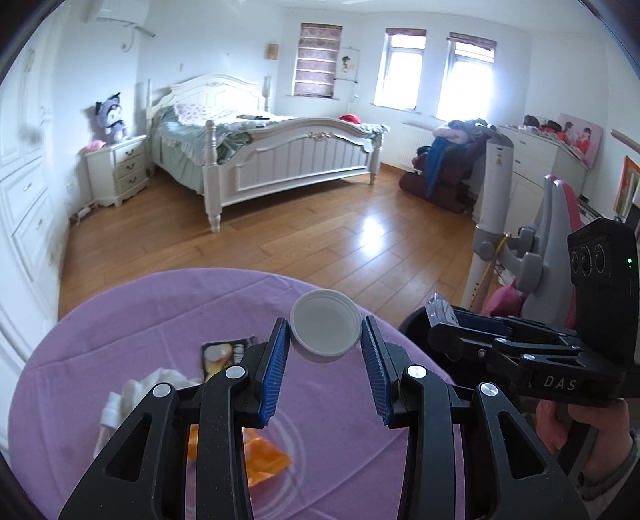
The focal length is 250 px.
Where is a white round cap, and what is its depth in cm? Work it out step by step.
Location: (325, 325)
Edges: (293, 344), (355, 304)
Size in pixels = sqrt((355 - 293)^2 + (344 - 304)^2) = 74 px
Real size: about 3.7 cm
Distance from the camera = focal length * real size / size in pixels = 250 * 3.7 / 74 = 12.5 cm
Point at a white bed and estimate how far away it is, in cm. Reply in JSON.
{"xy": [260, 152], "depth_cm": 145.9}
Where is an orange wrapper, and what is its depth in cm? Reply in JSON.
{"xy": [256, 460], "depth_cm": 14.1}
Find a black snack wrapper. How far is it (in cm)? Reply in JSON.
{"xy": [224, 354], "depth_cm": 23.3}
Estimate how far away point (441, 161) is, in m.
2.10
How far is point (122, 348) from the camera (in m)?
0.20
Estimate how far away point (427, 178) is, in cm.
230.0
